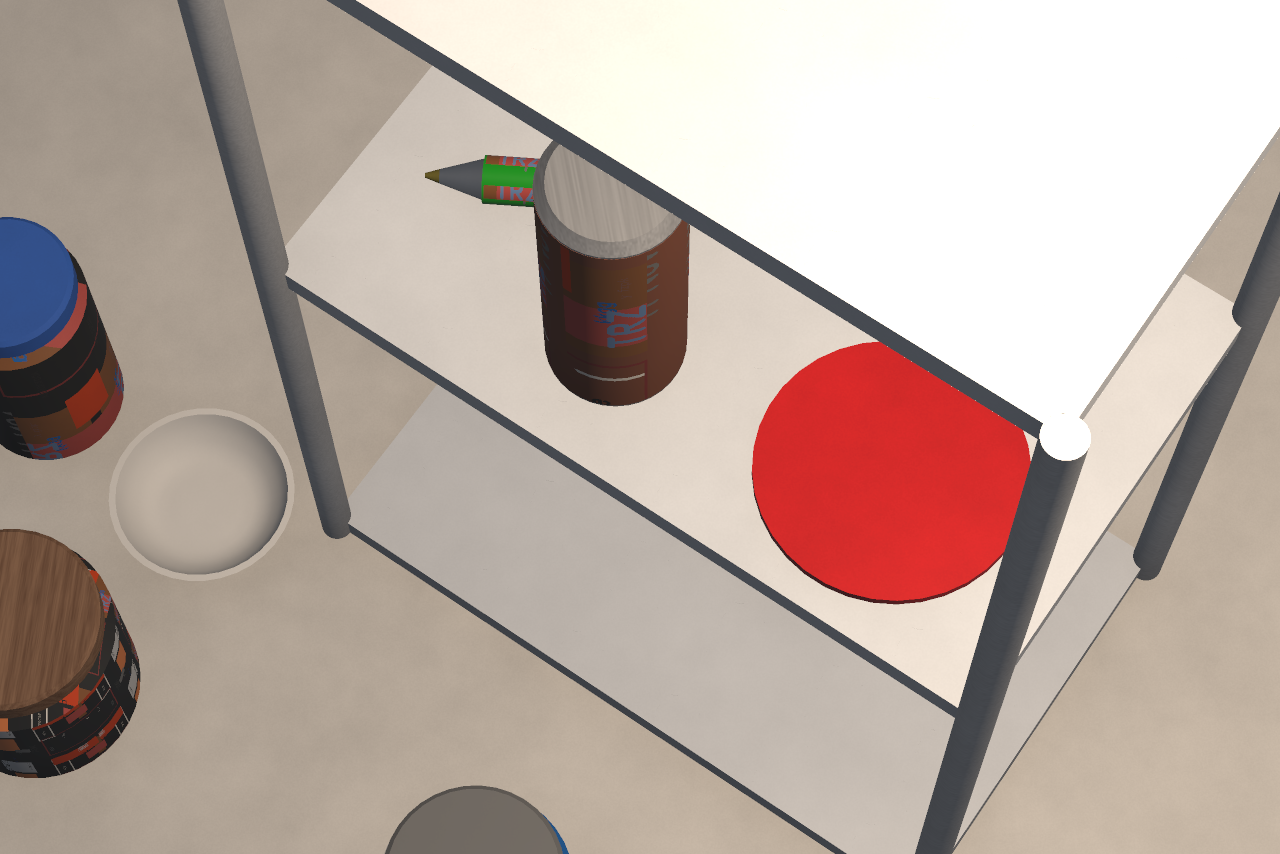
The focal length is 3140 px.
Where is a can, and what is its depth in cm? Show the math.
Location: (608, 282)
Endpoints: (539, 276), (688, 265)
Apparent span = sqrt((688 - 539)**2 + (276 - 265)**2) = 149 px
Actual span ~ 5.2 cm
Depth = focal length * actual span / apparent span = 3140 * 5.2 / 149 = 109.6 cm
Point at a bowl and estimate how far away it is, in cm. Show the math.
Location: (201, 494)
Endpoints: (118, 536), (284, 453)
Apparent span = sqrt((284 - 118)**2 + (536 - 453)**2) = 186 px
Actual span ~ 8.4 cm
Depth = focal length * actual span / apparent span = 3140 * 8.4 / 186 = 141.8 cm
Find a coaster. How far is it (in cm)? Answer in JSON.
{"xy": [886, 477], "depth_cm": 114.6}
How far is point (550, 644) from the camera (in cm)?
140.4
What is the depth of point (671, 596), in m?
1.412
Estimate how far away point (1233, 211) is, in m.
1.499
